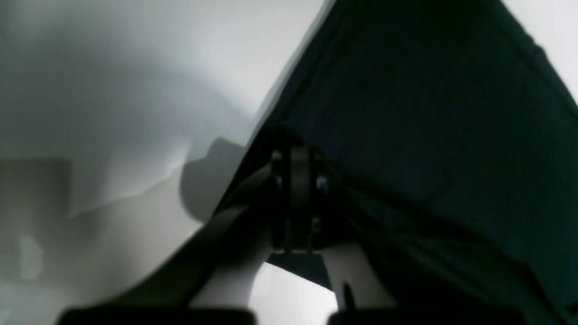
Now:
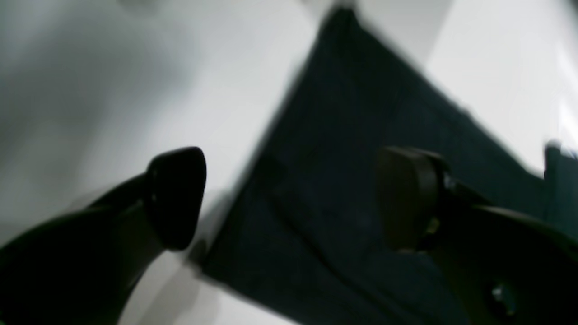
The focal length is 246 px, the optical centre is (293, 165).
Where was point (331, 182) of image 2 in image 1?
[375, 124]
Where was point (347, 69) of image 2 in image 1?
out of view
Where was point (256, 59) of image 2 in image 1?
out of view
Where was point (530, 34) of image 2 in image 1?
out of view
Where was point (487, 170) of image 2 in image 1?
[557, 119]
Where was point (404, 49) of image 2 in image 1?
out of view
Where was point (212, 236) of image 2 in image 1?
[226, 187]
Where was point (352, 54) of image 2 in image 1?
out of view
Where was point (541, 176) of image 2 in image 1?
out of view
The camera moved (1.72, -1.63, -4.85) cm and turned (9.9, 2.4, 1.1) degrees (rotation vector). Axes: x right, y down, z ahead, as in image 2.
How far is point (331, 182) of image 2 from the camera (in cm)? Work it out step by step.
In image 1: (375, 124)
Lens distortion: small
Without the rotation = (375, 124) rotated by (-9.9, -2.4, -1.1) degrees = (362, 166)
Parallax in x = 362 - 331 = 31 px
Pixels from centre = 362 - 293 = 69 px
Depth = (focal length · move right - pixels from centre · move ahead) / parallax = (246 · 1.72 - 69 · (-4.85)) / 31 = (423.12 - (-334.65)) / 31 = 757.77 / 31 = 24.4 cm
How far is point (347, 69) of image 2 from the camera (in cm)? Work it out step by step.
In image 1: out of view, so can't triangulate
Depth ≈ 28.2 cm
